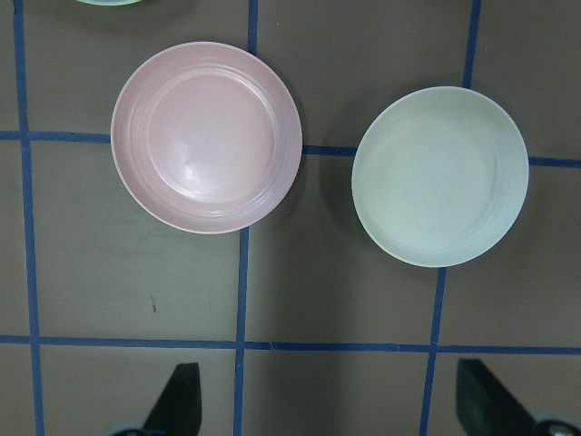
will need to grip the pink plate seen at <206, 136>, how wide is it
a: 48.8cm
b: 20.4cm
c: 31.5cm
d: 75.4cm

b

